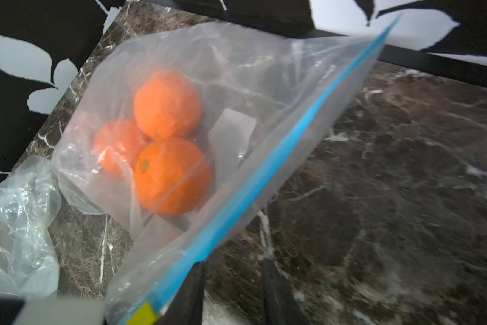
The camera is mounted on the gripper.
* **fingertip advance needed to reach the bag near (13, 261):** 4.8 inches.
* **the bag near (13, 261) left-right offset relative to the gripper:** Left by 12.9 inches.
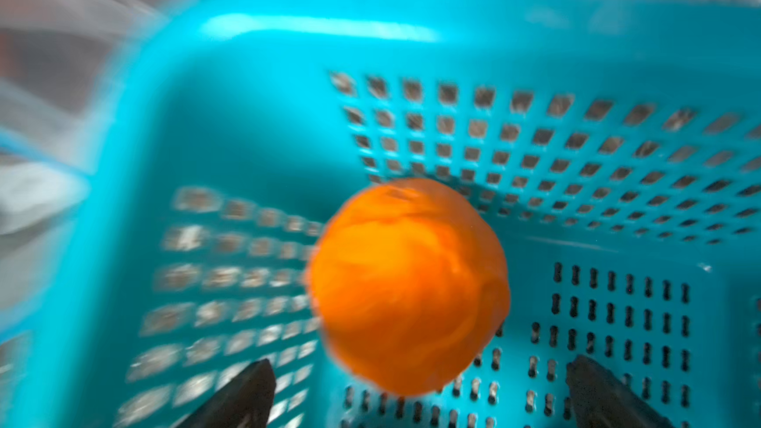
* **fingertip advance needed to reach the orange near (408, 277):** 0.4 inches.
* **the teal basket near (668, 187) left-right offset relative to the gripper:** Right by 3.6 inches.
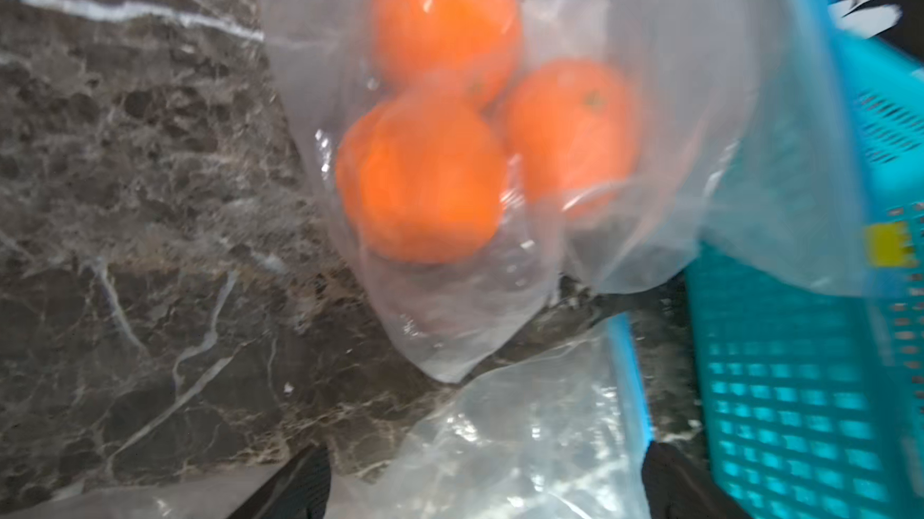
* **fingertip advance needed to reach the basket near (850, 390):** 1.7 inches.
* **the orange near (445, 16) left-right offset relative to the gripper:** Left by 0.6 inches.
